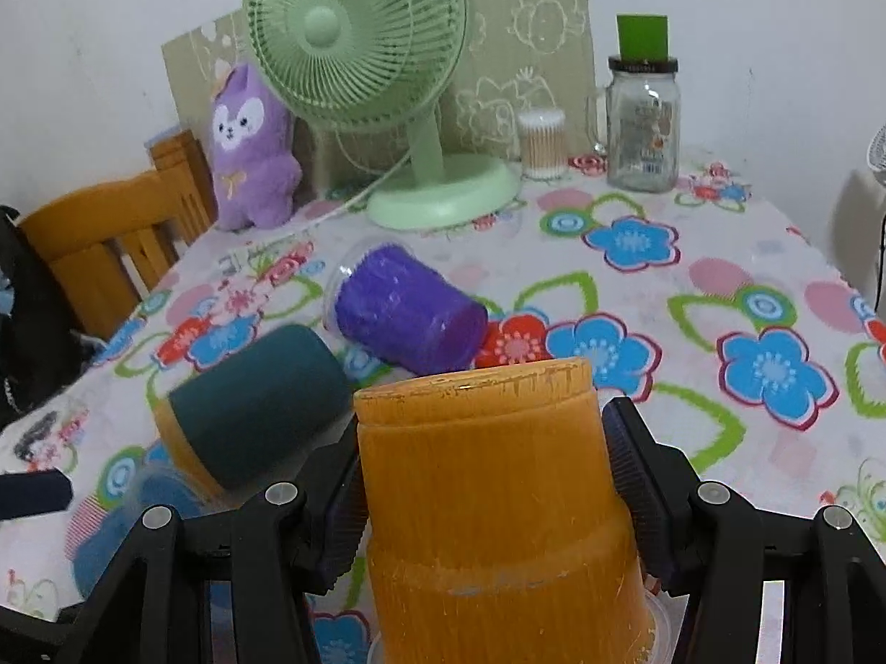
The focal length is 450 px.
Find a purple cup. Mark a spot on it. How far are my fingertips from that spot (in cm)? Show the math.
Where the fingertips would meet: pixel (500, 416), depth ≈ 12.9 cm
Purple cup: pixel (389, 303), depth ≈ 24.4 cm
Ahead = object depth - fingertip depth = 24.4 - 12.9 = 11.5 cm
Right of the fingertips ≈ -6.1 cm
Down from the fingertips ≈ -3.1 cm
Distance = sqrt(ahead^2 + right^2 + down^2) = sqrt(11.5^2 + (-6.1)^2 + (-3.1)^2) = 13.4 cm
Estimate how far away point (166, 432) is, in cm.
17.3
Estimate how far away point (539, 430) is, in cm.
7.5
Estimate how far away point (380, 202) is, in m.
0.46
